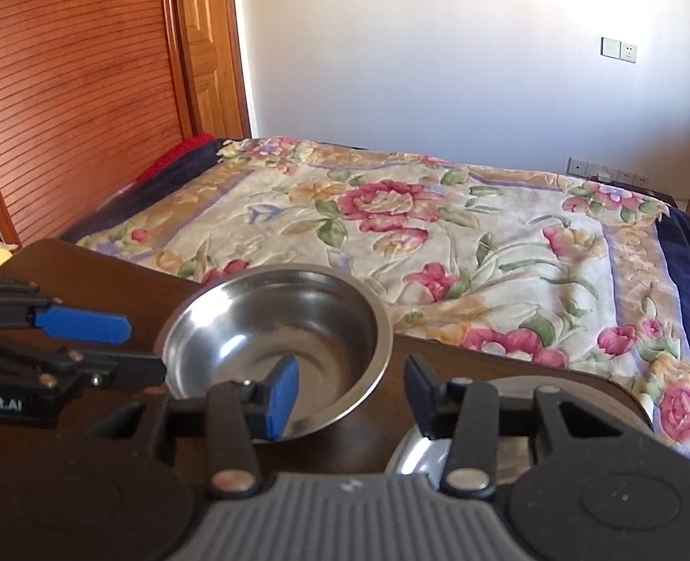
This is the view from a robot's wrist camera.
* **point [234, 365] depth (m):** 0.195
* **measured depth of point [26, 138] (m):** 0.687
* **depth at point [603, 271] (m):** 0.711
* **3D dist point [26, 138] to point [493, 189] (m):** 1.230
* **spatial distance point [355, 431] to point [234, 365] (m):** 0.073
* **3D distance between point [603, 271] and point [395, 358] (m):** 0.697
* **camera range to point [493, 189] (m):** 1.022
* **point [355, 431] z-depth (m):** 0.202
